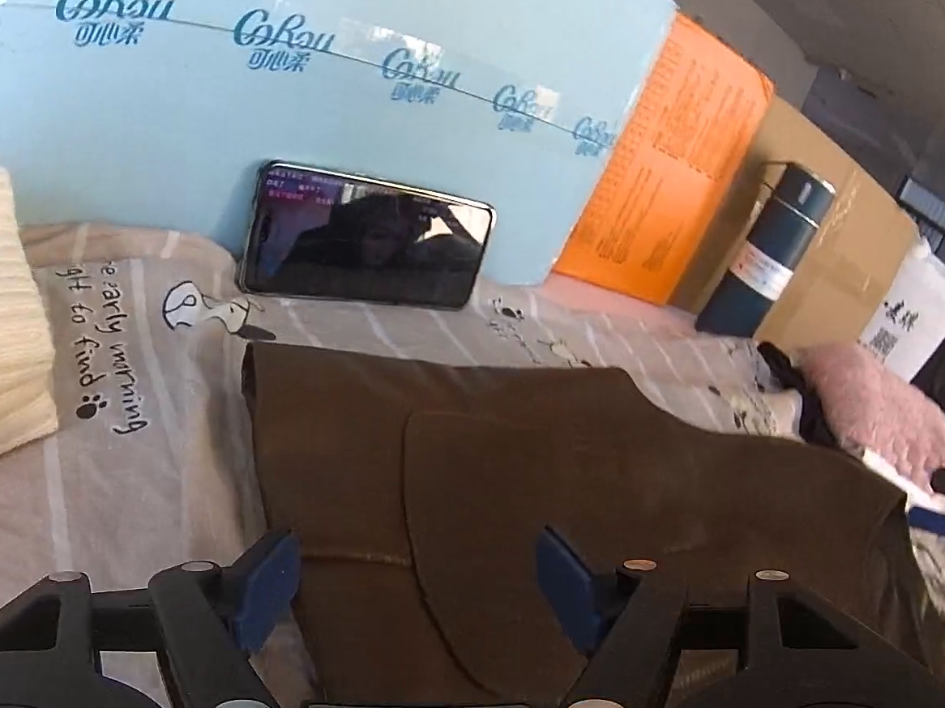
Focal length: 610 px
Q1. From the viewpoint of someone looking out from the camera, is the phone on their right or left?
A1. Left.

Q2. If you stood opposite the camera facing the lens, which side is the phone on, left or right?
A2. Right.

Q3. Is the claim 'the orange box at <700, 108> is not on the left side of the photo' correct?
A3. Yes.

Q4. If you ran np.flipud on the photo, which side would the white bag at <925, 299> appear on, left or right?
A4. Right.

